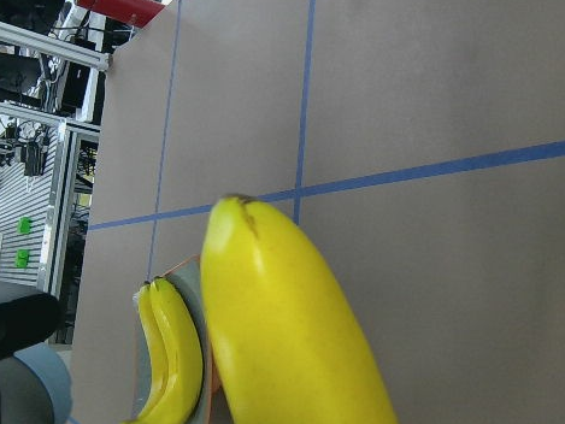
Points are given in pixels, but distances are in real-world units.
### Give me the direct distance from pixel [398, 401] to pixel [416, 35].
31.0 cm

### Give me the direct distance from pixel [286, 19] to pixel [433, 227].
35.5 cm

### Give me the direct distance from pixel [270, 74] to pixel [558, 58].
37.8 cm

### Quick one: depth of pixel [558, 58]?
37.0 cm

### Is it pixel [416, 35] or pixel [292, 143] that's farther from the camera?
pixel [292, 143]

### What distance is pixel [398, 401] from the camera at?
44.2 cm

